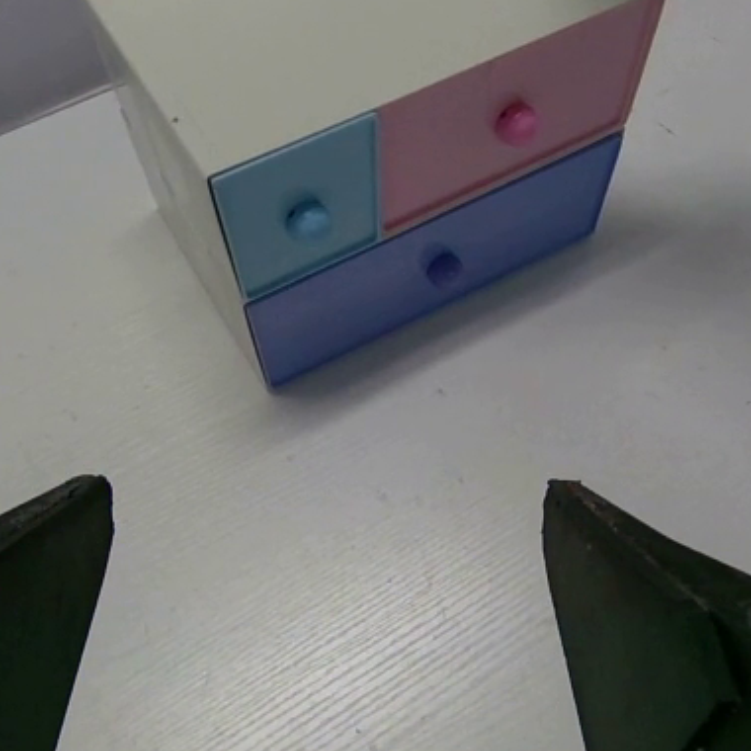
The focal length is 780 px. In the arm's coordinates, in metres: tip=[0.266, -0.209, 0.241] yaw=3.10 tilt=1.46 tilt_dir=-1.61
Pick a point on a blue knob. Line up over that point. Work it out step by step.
Blue knob: at (311, 218)
Spot straight below the gripper: (358, 727)
Error right in the image ≈ -0.017 m
Error up in the image ≈ 0.185 m
Image right, in the arm's axes = (cos(yaw), sin(yaw)) = (cos(3.10), sin(3.10)) = (-0.999, 0.042)
Image up, in the arm's axes = (-sin(yaw), cos(yaw)) = (-0.042, -0.999)
Move = error right · image right + error up · image up = -0.017 · (-0.999, 0.042) + 0.185 · (-0.042, -0.999) = (0.009, -0.186) m
Target = tip + move = (0.266, -0.209) + (0.009, -0.186) = (0.275, -0.395) m
Length of the move = √(0.009² + (-0.186)²) = 0.186 m
Lined up before moving (within 0.02 m)? 0.186 ≥ 0.02, so no
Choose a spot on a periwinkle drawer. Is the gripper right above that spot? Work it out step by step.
Periwinkle drawer: at (530, 218)
Spot straight below the gripper: (358, 727)
Error right in the image ≈ 0.097 m
Error up in the image ≈ 0.258 m
Image right, in the arm's axes = (cos(yaw), sin(yaw)) = (cos(3.10), sin(3.10)) = (-0.999, 0.042)
Image up, in the arm's axes = (-sin(yaw), cos(yaw)) = (-0.042, -0.999)
Move = error right · image right + error up · image up = 0.097 · (-0.999, 0.042) + 0.258 · (-0.042, -0.999) = (-0.108, -0.254) m
Target = tip + move = (0.266, -0.209) + (-0.108, -0.254) = (0.158, -0.463) m
Length of the move = √((-0.108)² + (-0.254)²) = 0.276 m
Lined up (within 0.02 m)? 0.276 ≥ 0.02, so no
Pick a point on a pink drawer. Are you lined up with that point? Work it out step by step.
Pink drawer: at (455, 139)
Spot straight below the gripper: (358, 727)
Error right in the image ≈ 0.049 m
Error up in the image ≈ 0.228 m
Image right, in the arm's axes = (cos(yaw), sin(yaw)) = (cos(3.10), sin(3.10)) = (-0.999, 0.042)
Image up, in the arm's axes = (-sin(yaw), cos(yaw)) = (-0.042, -0.999)
Move = error right · image right + error up · image up = 0.049 · (-0.999, 0.042) + 0.228 · (-0.042, -0.999) = (-0.059, -0.226) m
Target = tip + move = (0.266, -0.209) + (-0.059, -0.226) = (0.207, -0.435) m
Length of the move = √((-0.059)² + (-0.226)²) = 0.234 m
Lined up (within 0.02 m)? 0.234 ≥ 0.02, so no
